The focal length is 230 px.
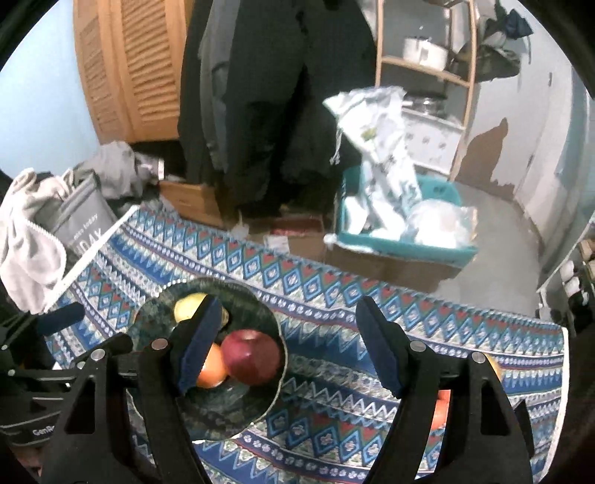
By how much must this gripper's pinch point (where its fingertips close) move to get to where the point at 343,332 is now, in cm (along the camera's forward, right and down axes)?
(15.3, 7.2, 8.5)

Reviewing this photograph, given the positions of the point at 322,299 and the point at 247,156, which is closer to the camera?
the point at 322,299

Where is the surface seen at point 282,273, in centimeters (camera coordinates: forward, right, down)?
(37.1, -0.8, 5.3)

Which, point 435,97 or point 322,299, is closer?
point 322,299

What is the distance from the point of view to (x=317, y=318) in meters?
0.323

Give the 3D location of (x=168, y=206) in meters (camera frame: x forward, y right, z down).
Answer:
(0.920, -0.533, -0.152)

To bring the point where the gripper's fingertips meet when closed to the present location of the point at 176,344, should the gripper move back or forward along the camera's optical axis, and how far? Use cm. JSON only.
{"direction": "back", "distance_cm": 5.7}

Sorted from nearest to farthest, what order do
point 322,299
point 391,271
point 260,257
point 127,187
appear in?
1. point 322,299
2. point 260,257
3. point 391,271
4. point 127,187

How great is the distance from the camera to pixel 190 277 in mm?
388

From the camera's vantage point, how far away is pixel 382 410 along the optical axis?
8.58 inches

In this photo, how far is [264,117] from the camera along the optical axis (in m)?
0.443

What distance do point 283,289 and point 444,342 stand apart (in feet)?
0.907

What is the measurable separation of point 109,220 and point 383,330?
739mm

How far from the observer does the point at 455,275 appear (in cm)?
47.1

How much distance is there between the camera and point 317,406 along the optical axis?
0.720ft

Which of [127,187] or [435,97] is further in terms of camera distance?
[127,187]

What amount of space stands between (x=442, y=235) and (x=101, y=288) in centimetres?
76.1

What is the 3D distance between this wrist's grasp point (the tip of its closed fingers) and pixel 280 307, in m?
0.224

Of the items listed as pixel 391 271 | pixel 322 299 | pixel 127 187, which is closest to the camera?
pixel 322 299

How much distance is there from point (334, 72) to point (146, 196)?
32.74 inches

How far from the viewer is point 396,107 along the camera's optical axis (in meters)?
0.439

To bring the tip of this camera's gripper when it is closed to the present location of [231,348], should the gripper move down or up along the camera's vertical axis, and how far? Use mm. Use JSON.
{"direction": "down", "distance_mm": 88}

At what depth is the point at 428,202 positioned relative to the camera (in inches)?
17.45

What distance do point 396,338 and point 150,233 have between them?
51.8cm

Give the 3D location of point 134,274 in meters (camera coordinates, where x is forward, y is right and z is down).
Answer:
(0.391, -0.315, 0.069)

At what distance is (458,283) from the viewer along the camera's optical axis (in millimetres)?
739

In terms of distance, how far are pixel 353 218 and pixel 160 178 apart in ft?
2.713
